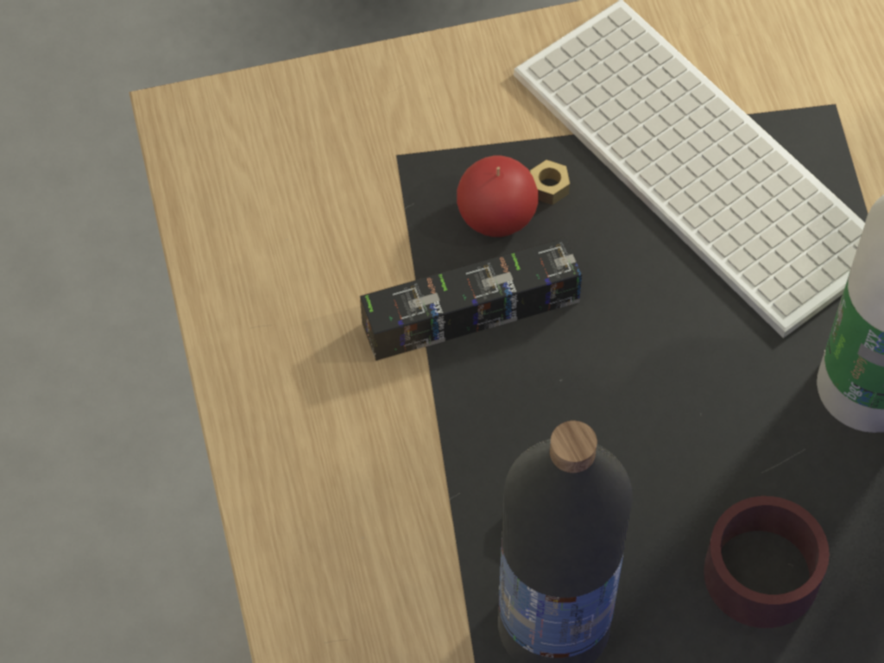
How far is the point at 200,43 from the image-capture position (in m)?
2.727

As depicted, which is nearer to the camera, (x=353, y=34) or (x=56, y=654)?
(x=56, y=654)

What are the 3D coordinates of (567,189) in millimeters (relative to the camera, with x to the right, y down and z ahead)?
(111, -125, 1785)

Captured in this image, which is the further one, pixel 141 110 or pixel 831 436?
pixel 141 110

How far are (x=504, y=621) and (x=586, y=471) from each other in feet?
0.810

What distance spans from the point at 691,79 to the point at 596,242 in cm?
18.9

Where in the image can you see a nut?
[553, 173]

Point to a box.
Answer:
[470,299]

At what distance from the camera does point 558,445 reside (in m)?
1.319

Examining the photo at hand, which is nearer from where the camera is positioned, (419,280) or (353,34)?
(419,280)

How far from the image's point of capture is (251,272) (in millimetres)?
1755

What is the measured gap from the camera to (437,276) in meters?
1.697

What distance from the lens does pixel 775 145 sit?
1.802 m

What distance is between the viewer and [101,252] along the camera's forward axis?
255.9 centimetres

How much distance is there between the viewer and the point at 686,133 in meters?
1.806

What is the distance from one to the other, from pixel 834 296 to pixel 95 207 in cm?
117.2

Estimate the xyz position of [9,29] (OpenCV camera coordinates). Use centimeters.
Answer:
(-58.6, -40.8, 274.1)

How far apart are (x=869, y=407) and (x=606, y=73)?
40.9 centimetres

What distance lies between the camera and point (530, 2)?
9.055 feet
